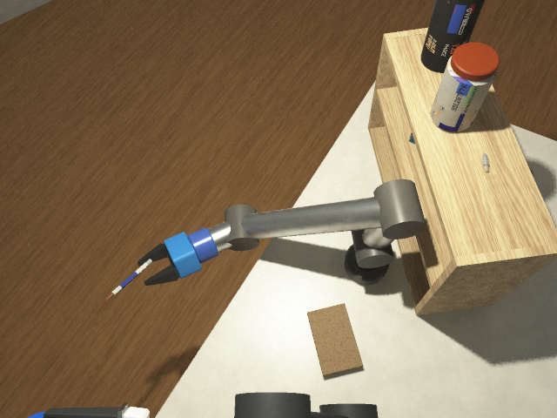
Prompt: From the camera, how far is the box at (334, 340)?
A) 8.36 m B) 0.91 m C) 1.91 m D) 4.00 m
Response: B

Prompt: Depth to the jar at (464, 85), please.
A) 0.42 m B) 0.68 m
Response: B

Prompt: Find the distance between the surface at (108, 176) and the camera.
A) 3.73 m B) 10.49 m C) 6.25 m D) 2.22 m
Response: D

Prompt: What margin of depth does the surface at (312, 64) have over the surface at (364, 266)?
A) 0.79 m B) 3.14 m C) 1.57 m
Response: C

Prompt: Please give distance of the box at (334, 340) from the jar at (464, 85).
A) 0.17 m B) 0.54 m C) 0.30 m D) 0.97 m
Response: B

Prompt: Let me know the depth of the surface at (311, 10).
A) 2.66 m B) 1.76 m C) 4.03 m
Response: A

